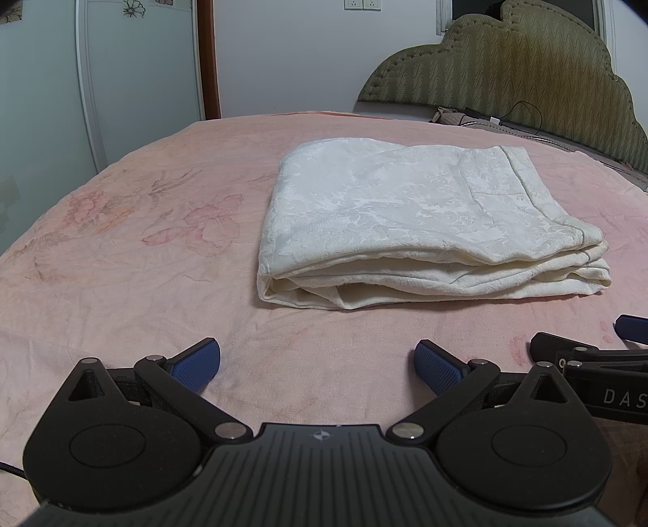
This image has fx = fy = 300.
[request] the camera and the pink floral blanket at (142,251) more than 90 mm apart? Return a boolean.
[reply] true
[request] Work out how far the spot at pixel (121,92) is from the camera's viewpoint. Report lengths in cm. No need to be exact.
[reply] approximately 73 cm
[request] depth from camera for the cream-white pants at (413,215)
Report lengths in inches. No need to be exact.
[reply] approximately 8 in
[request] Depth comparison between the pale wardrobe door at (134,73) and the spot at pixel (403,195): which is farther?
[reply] the pale wardrobe door at (134,73)
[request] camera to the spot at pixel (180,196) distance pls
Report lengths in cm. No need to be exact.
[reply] approximately 29 cm
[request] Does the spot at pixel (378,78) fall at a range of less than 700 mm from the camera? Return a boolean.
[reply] false
